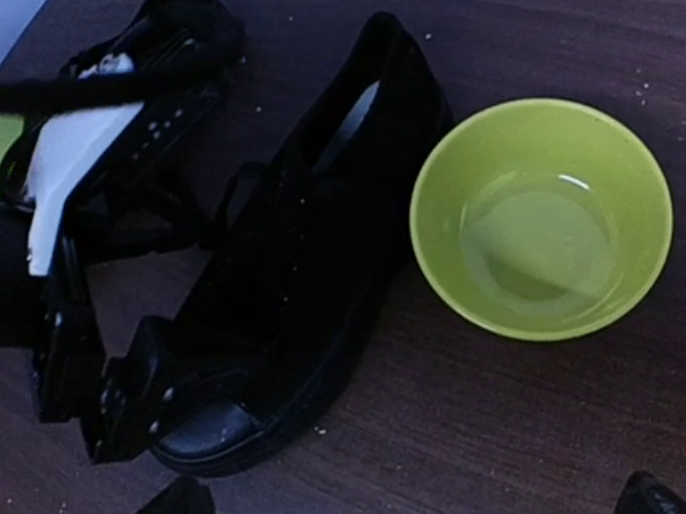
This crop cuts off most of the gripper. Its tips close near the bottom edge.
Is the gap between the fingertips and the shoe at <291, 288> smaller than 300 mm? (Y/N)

Y

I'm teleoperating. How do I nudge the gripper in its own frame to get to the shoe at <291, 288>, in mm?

Using the gripper's own axes, the move from the fingertips to the shoe at <291, 288> is 54 mm left, 39 mm down and 149 mm forward.

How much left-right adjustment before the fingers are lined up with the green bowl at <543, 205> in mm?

Laterally, the green bowl at <543, 205> lies away from the gripper tips by 67 mm right.

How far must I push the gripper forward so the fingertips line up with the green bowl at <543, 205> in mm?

The fingertips would draw level with the green bowl at <543, 205> after a forward move of 184 mm.

